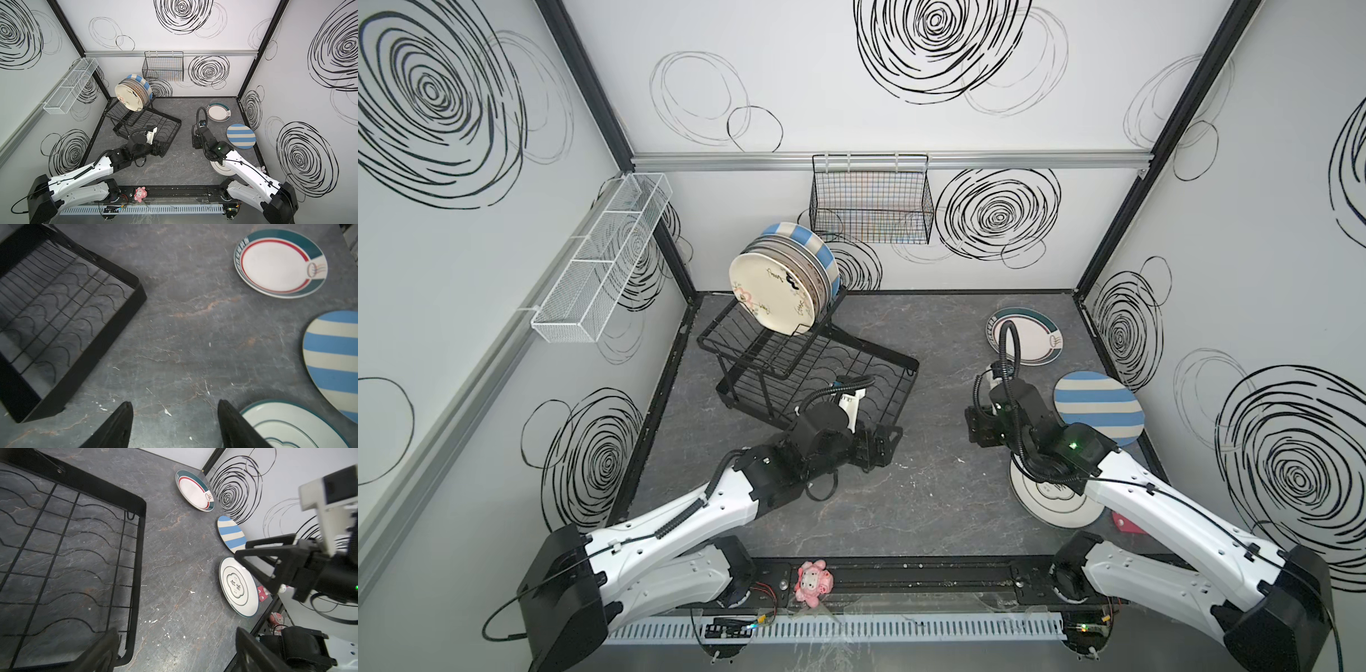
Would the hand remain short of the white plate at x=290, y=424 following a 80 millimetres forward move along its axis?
No
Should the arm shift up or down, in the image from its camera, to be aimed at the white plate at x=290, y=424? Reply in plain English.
Move down in the image.
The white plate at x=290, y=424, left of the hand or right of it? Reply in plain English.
I'm going with right.
